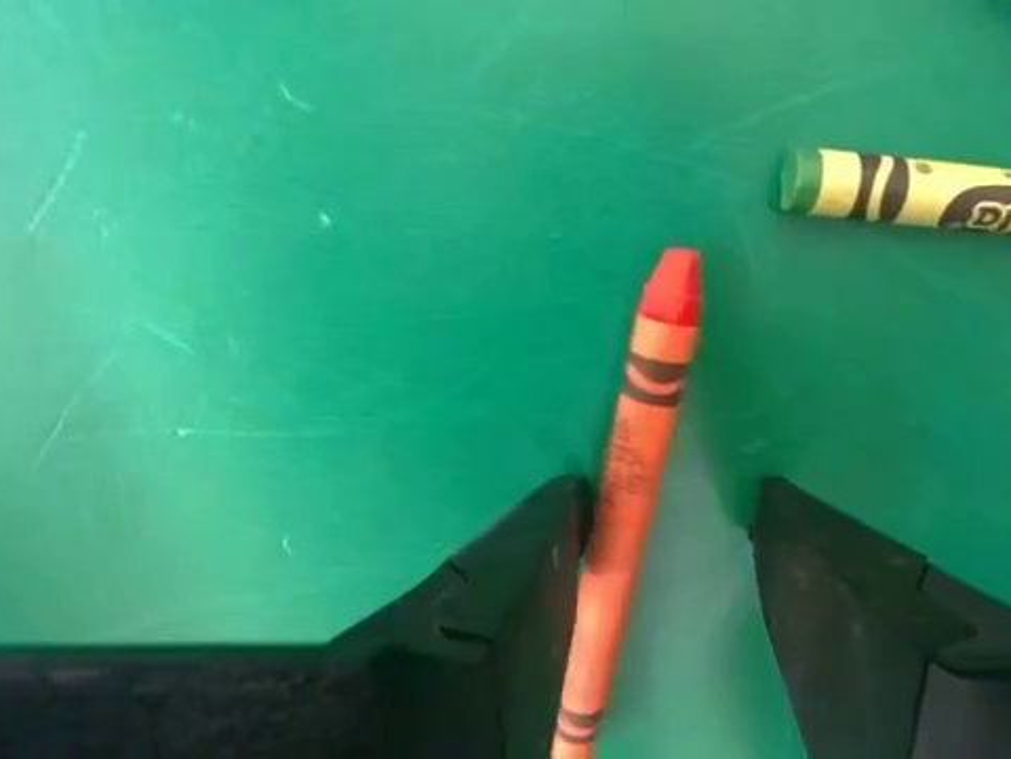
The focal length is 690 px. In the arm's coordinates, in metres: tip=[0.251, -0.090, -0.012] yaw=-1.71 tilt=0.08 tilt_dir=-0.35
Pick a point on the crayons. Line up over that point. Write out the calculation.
Crayons: pixel (628, 441)
Going straight down, the gripper lands at: (665, 505)
Gap right in the image ≈ -0.007 m
Gap up in the image ≈ 0.015 m
Image right, in the arm's axes = (cos(yaw), sin(yaw)) = (cos(-1.71), sin(-1.71)) = (-0.139, -0.990)
Image up, in the arm's axes = (-sin(yaw), cos(yaw)) = (0.990, -0.139)
Move = gap right · image right + gap up · image up = -0.007 · (-0.139, -0.990) + 0.015 · (0.990, -0.139) = (0.016, 0.005) m
Goal = tip + move = (0.251, -0.090) + (0.016, 0.005) = (0.267, -0.085) m
Length of the move = √(0.016² + 0.005²) = 0.017 m
Lined up already (within 0.02 m)? 0.017 < 0.02, so yes
